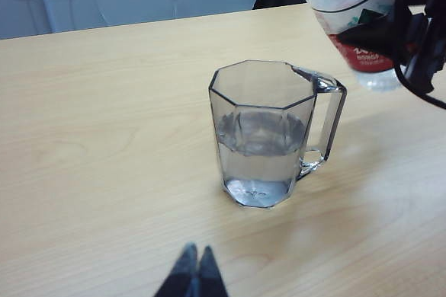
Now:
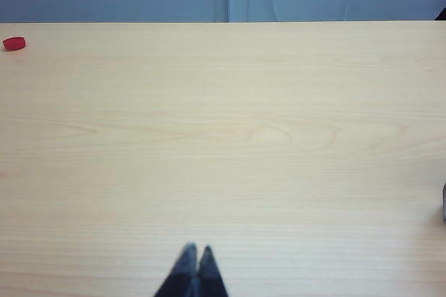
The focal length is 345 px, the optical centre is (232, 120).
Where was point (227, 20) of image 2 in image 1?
[52, 32]
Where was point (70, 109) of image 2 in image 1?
out of view
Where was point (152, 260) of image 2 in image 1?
out of view
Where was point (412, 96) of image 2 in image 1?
[207, 83]
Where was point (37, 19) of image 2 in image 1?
out of view
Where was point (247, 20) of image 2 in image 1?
[75, 30]
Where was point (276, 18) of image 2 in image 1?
[107, 25]
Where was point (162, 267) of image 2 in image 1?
out of view
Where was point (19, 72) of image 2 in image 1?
out of view
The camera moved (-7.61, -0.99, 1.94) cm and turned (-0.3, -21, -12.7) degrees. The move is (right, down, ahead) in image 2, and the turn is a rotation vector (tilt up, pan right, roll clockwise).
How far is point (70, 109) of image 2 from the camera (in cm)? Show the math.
Match in image 1: out of view, so can't triangulate
Estimated depth ≈ 41.8 cm
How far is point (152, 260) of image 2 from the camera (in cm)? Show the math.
Match in image 1: out of view, so can't triangulate
Estimated depth ≈ 24.5 cm
